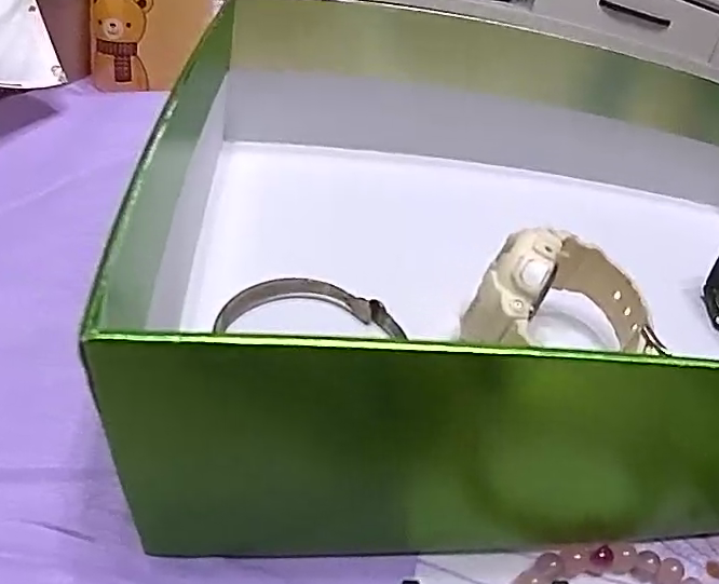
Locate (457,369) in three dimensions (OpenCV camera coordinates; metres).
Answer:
(0.016, 0.013, 0.110)

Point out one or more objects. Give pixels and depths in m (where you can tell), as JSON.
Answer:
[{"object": "thin metal band", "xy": [310, 303]}, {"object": "beige watch", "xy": [541, 281], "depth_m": 0.185}, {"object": "open green box", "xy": [375, 449], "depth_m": 0.123}]

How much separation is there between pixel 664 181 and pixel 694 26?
180.6cm

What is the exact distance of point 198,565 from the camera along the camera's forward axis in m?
0.146

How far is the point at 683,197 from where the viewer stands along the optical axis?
1.068 feet

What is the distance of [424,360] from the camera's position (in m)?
0.107

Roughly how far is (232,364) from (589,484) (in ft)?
0.279

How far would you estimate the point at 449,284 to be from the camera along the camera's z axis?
238mm

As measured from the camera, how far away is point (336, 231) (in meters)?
0.254

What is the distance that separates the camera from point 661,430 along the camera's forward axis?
0.126 metres

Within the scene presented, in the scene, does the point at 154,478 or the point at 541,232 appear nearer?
the point at 154,478

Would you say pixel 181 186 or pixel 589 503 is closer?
pixel 589 503

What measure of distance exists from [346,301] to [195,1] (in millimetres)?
212

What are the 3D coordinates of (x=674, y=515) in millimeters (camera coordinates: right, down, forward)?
(83, 58, 154)

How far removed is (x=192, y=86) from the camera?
19.2cm

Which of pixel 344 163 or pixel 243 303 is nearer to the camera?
pixel 243 303

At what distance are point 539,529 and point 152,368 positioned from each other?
0.102 meters

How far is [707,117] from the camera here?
0.294 m
